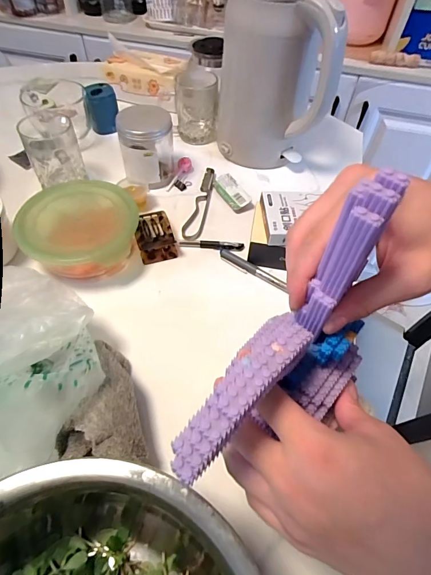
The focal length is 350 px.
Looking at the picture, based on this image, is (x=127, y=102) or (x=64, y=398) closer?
(x=64, y=398)

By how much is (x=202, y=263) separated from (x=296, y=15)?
33.7cm

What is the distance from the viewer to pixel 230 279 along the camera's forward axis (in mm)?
470

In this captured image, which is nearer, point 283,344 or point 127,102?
point 283,344

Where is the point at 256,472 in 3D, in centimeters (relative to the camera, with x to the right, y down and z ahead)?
(2.4, 10.9, 20.4)

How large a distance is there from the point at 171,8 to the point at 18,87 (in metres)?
0.42

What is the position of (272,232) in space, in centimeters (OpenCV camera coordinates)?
(7.0, -6.8, 43.0)

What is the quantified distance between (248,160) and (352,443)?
0.53 m

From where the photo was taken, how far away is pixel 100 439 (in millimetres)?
282

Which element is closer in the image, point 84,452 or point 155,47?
point 84,452

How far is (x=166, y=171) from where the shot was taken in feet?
1.90

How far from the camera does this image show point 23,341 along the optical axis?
31.3 cm

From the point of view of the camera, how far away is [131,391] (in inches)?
12.88

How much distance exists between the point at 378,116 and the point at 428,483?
922mm

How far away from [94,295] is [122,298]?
0.04m

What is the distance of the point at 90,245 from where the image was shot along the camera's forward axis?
1.372 feet

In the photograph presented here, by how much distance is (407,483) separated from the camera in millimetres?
170

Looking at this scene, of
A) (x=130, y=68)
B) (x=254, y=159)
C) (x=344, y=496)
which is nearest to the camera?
(x=344, y=496)

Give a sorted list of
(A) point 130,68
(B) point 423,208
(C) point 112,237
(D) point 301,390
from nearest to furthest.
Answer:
(B) point 423,208
(D) point 301,390
(C) point 112,237
(A) point 130,68

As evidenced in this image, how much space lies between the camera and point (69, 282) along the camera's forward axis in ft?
1.46

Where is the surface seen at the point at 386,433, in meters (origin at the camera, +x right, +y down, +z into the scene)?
(0.103, 0.088, 0.209)

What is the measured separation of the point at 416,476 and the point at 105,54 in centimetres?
112.5

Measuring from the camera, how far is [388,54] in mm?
784
